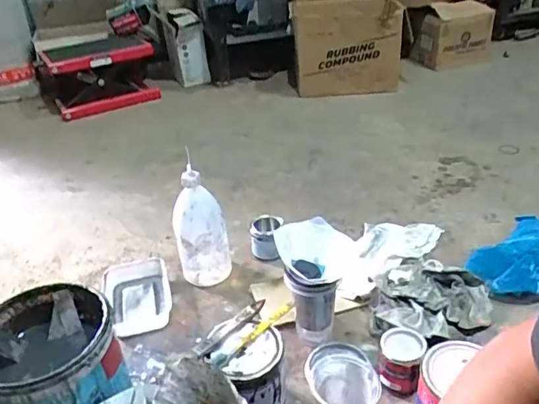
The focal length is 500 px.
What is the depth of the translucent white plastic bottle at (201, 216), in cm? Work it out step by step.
Edge pixels: (185, 147), (214, 285)
True span ~ 26.6 cm
Span in the image = sqrt((214 - 185)**2 + (285 - 147)**2) = 141 px
Distance = focal length * true span / span in the image = 500 * 26.6 / 141 = 94.3 cm
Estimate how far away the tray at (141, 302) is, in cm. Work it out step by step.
Edge pixels: (130, 262), (145, 333)
True span ~ 13.9 cm
Span in the image = sqrt((145 - 130)**2 + (333 - 262)**2) = 73 px
Distance = focal length * true span / span in the image = 500 * 13.9 / 73 = 95.2 cm
